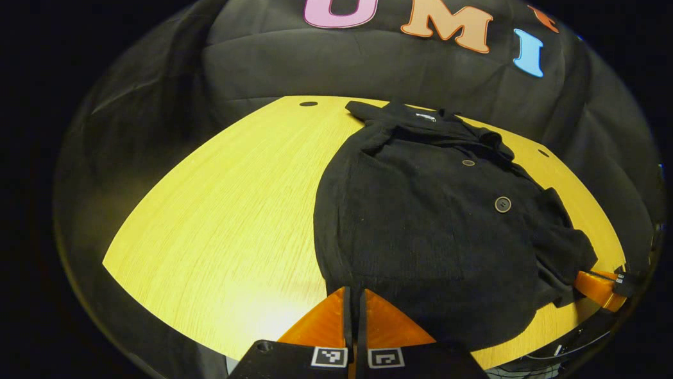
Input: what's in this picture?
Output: a fisheye view of a dark garment with buttons laid out on a yellow wood-look table, with orange gripper fingers reaching in.
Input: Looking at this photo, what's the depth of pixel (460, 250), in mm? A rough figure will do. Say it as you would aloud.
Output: one hundred fifty-five millimetres
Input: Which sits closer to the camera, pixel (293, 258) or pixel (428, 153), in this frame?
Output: pixel (293, 258)
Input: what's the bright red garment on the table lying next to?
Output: the garment is actually black, not red.
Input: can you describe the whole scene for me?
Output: a black piece of clothing with a collar and round buttons is spread on a light yellow wooden table, seen through a wide round lens. orange-tipped gripper fingers with black-and-white square markers poke in at the bottom, and another orange tip touches the garment on the right. behind the table is a dark cloth backdrop with colorful letters on it.
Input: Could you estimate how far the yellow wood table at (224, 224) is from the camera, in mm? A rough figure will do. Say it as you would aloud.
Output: one hundred eighty-nine millimetres
